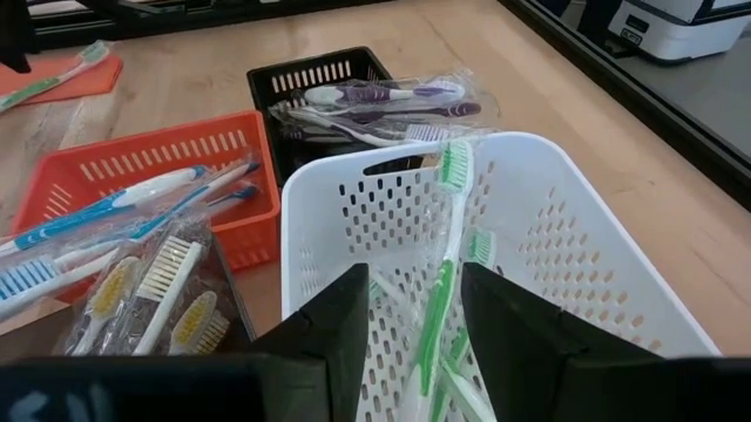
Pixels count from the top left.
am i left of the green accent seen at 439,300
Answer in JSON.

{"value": true}

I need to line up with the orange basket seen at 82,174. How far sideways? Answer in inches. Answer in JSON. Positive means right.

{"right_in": -8.8}

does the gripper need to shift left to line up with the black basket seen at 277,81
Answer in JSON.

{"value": true}

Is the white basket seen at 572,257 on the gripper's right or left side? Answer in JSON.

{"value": "right"}

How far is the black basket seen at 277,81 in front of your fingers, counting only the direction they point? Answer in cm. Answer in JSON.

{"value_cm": 26.3}

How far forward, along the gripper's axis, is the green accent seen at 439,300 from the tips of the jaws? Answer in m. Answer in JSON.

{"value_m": 0.054}

